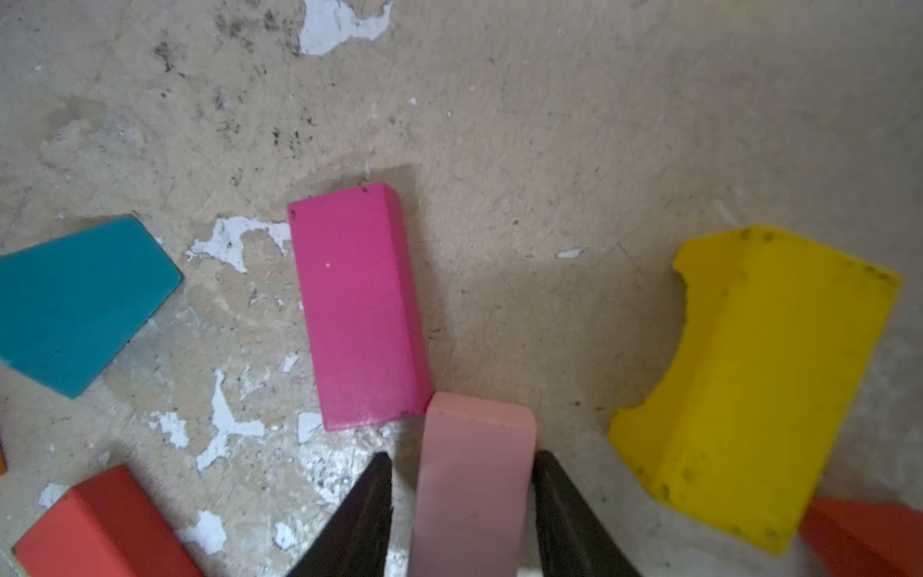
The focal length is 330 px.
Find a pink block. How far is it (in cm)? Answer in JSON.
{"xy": [347, 225], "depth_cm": 8.7}
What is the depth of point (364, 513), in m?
0.073
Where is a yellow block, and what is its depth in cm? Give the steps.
Pixel: (726, 441)
Opposite edges: (686, 513), (802, 238)
Size in the image = sqrt((802 - 686)^2 + (513 - 238)^2) = 298 px
Actual size: about 5.7 cm
Depth = focal length * actual size / size in the image = 330 * 5.7 / 298 = 6.3 cm
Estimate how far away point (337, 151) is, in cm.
10.4
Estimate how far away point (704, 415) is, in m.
0.066
